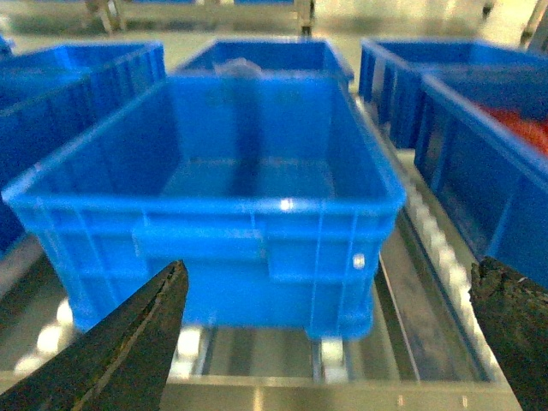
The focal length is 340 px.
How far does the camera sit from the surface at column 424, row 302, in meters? 0.370 meters.
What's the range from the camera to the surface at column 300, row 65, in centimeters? 98.5 centimeters.
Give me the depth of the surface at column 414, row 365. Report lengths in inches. 12.3 inches.
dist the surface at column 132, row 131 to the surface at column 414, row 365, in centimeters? 44.7 centimeters.
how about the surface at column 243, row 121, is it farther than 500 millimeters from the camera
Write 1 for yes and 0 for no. 1
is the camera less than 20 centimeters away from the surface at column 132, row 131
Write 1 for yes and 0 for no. 0
